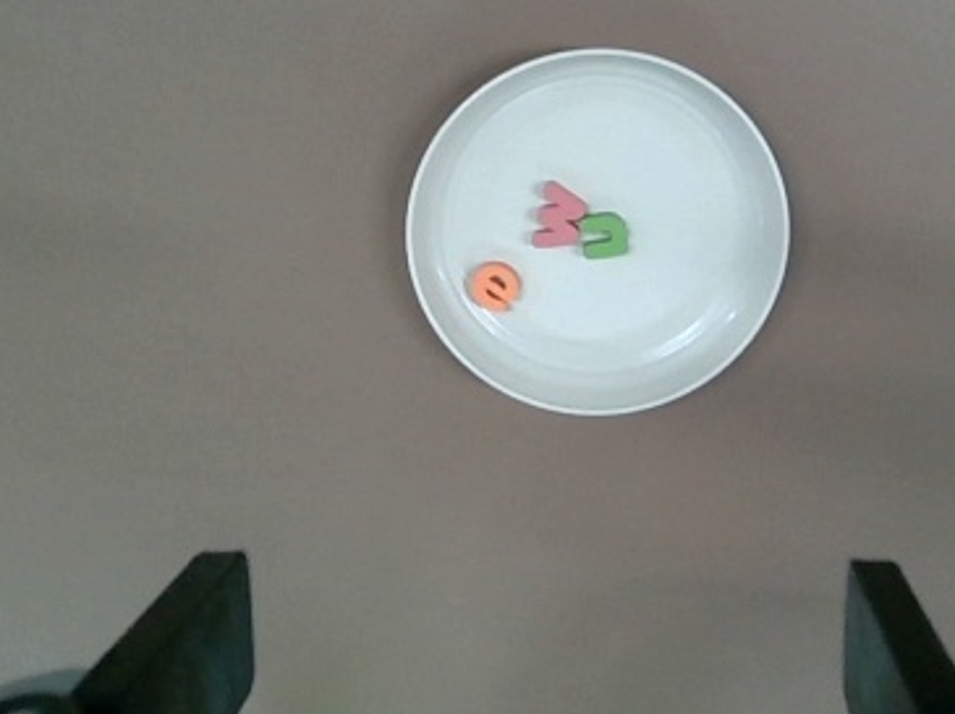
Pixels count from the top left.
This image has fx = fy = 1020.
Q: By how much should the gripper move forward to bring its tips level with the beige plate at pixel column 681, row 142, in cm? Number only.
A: 37.5
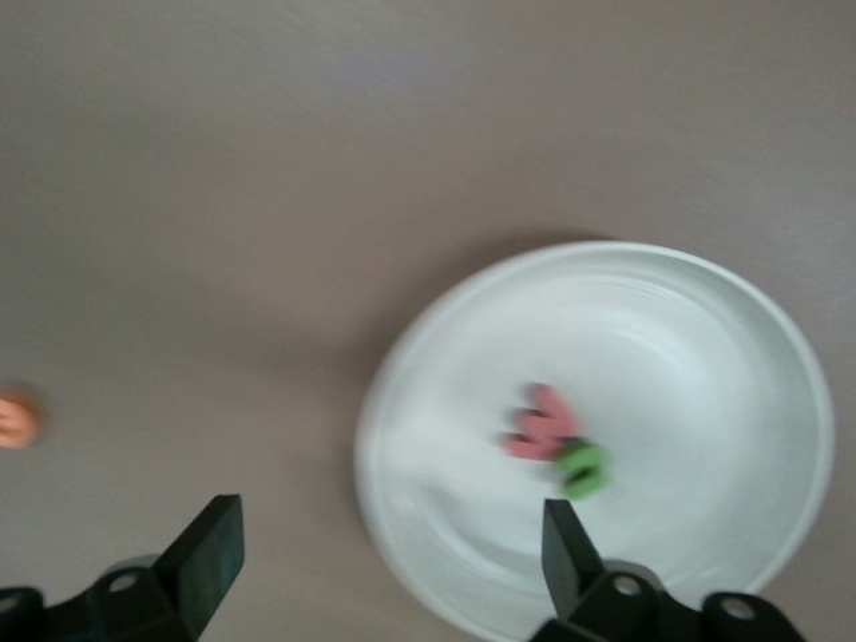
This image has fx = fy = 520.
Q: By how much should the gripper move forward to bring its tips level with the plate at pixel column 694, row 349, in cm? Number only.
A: 6.4
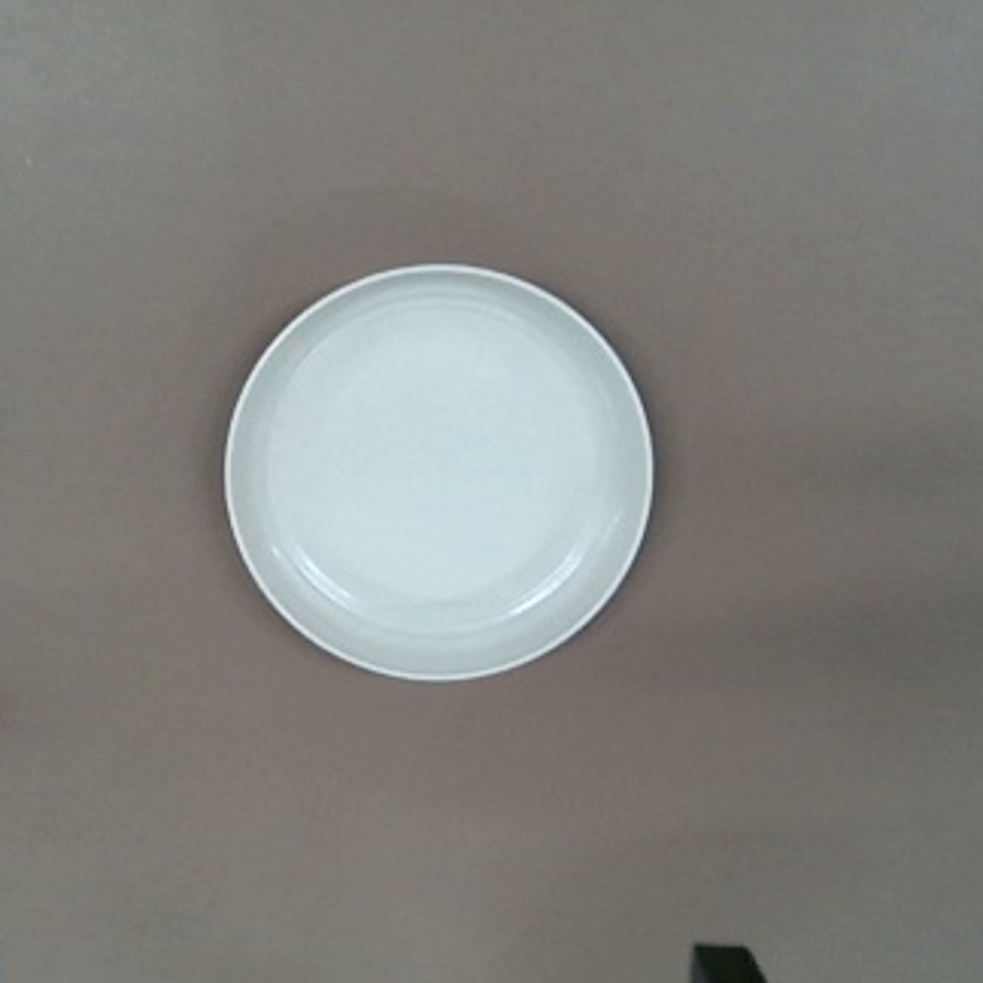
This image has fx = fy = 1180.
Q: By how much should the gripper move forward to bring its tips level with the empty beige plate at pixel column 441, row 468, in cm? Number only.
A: 40.8
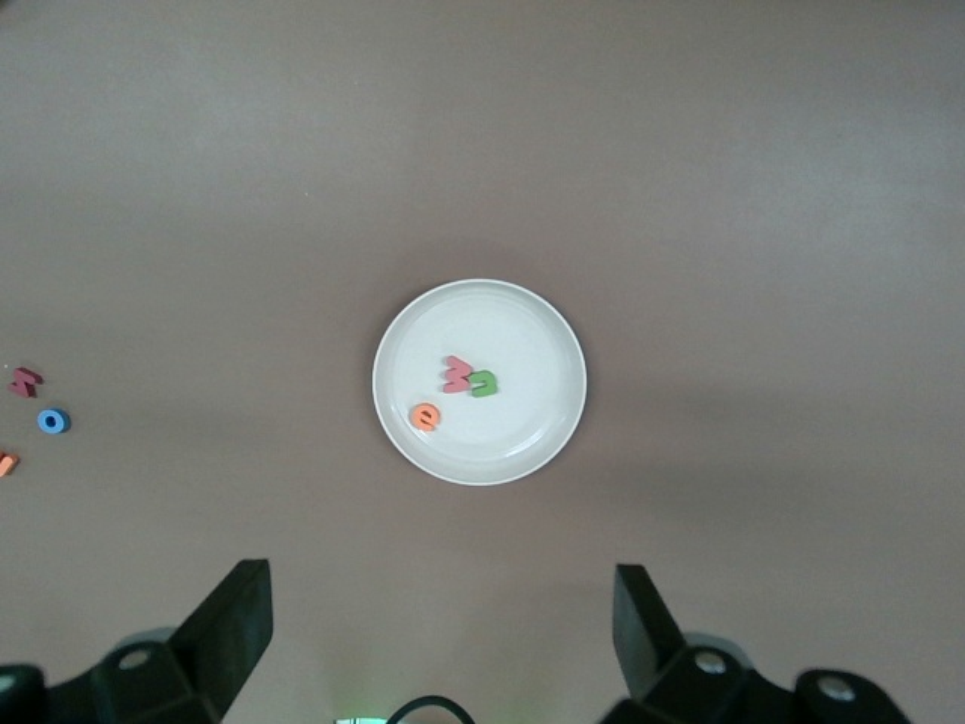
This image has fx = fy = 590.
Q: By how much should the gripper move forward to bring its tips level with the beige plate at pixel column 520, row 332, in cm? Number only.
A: 39.2
